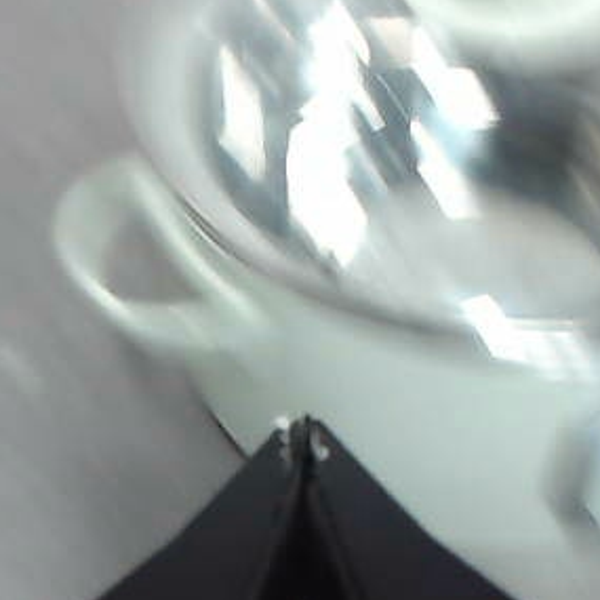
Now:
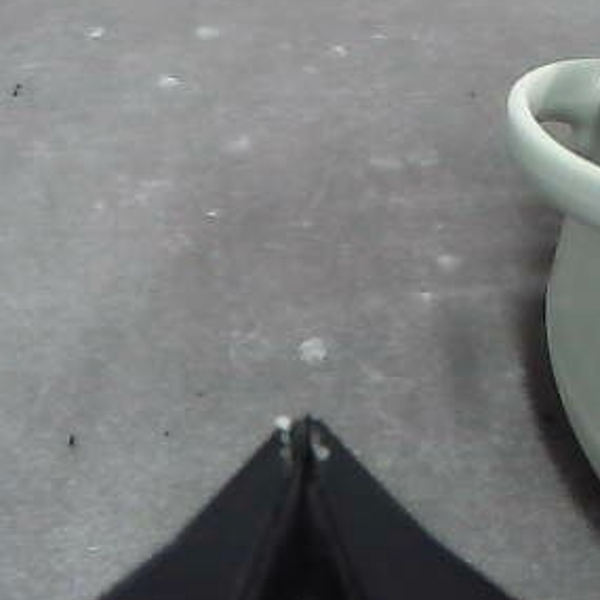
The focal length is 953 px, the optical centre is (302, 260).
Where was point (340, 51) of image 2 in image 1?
out of view
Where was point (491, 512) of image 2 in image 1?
[165, 463]
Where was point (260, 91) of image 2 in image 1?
out of view
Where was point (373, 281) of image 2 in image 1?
[48, 283]
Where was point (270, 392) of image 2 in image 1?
out of view
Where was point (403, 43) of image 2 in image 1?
[27, 0]
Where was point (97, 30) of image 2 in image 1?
out of view
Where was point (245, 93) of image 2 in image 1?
out of view
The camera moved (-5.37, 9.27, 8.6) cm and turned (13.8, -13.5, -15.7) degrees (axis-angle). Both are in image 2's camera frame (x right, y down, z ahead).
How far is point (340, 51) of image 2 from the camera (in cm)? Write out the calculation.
In image 1: out of view, so can't triangulate
Depth ≈ 54.6 cm
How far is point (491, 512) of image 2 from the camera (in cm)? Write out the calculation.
In image 1: (165, 463)
Lens distortion: small
Without the rotation = (165, 463) rotated by (-13.8, 13.5, 15.7) degrees = (301, 697)
Shift in x = 301 - 491 = -190 px
Pixels from centre = 301 - 302 = -1 px
Depth = (focal length · move right - pixels from centre · move ahead) / shift = (953 · (-5.37) - (-1) · 8.6) / (-190) = (-5117.61 - (-8.6)) / (-190) = -5109.01 / (-190) = 26.9 cm
